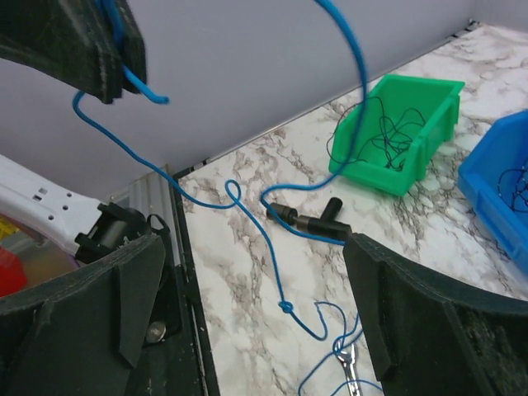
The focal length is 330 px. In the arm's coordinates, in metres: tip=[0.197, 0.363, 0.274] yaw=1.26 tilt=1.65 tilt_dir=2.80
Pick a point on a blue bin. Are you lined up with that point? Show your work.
Blue bin: pixel (492, 181)
Going straight down, the gripper lands at: (252, 242)
Gap right in the picture ≈ 0.219 m
Gap up in the picture ≈ 0.190 m
Picture right, in the arm's axes = (cos(yaw), sin(yaw)) = (cos(1.26), sin(1.26)) = (0.306, 0.952)
Picture up, in the arm's axes = (-sin(yaw), cos(yaw)) = (-0.952, 0.306)
Move = gap right × picture right + gap up × picture up = 0.219 × (0.306, 0.952) + 0.190 × (-0.952, 0.306) = (-0.114, 0.267) m
Goal = tip + move = (0.197, 0.363) + (-0.114, 0.267) = (0.083, 0.630) m
Distance to move = √((-0.114)² + 0.267²) = 0.290 m
Lined up (within 0.02 m)? 0.290 ≥ 0.02, so no
